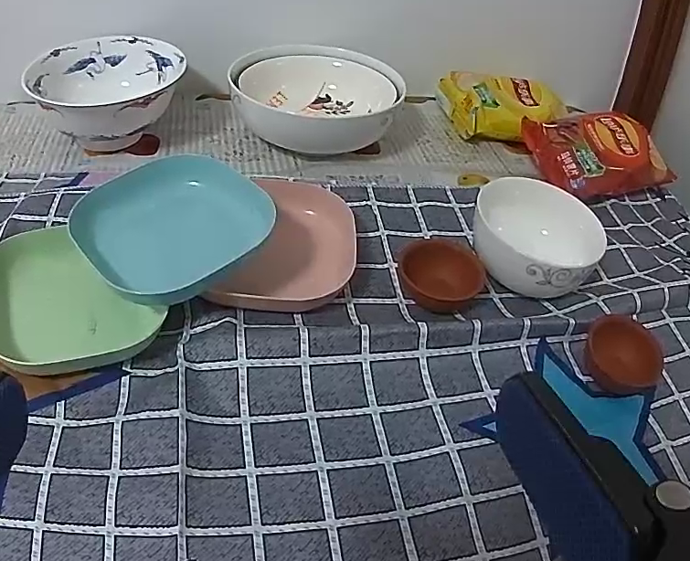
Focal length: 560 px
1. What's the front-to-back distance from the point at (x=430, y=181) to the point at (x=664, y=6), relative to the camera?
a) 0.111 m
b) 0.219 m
a
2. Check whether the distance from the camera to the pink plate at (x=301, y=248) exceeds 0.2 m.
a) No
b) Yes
b
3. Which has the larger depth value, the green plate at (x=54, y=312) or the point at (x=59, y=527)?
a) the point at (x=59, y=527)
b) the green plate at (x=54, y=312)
b
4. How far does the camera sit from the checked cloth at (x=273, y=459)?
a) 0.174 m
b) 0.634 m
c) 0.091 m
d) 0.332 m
d
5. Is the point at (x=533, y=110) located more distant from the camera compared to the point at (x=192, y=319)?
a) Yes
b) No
a
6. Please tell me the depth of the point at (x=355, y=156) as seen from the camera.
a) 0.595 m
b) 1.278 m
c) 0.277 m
a
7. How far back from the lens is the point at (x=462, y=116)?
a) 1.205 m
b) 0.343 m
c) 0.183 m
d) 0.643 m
d
